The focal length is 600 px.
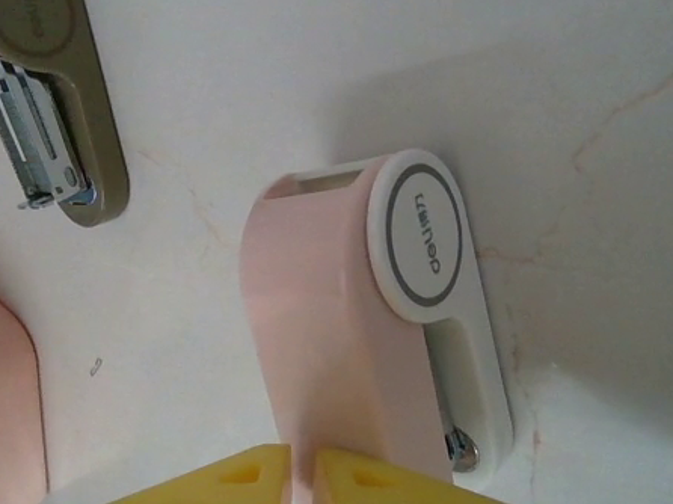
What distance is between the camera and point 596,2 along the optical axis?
0.078 meters

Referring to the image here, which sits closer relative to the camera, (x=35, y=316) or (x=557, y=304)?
(x=557, y=304)

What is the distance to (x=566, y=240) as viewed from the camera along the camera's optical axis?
91 mm

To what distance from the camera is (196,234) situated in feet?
0.467

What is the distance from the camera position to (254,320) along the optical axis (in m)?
0.089

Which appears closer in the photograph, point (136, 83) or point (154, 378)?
point (136, 83)

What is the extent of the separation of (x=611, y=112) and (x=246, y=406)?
0.368 ft

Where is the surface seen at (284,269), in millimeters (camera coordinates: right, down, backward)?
(-7, 2, -83)

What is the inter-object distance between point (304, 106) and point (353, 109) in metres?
0.011

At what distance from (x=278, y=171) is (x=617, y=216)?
6.3cm

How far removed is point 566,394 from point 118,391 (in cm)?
14.9

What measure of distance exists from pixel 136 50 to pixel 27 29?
24 mm

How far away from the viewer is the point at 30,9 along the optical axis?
127mm

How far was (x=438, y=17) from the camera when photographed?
0.298 ft

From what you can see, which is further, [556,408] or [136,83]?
[136,83]

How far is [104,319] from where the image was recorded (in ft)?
0.605

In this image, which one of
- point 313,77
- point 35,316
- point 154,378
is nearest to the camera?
point 313,77

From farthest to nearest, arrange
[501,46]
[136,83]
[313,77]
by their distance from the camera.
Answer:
[136,83] > [313,77] > [501,46]

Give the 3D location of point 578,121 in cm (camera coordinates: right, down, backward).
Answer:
(3.4, -1.8, -8.4)

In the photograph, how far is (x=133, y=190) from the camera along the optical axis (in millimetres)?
152

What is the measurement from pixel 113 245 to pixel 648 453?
137 mm

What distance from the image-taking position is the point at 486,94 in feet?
0.298

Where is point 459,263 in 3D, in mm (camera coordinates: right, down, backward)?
(19, 2, -95)
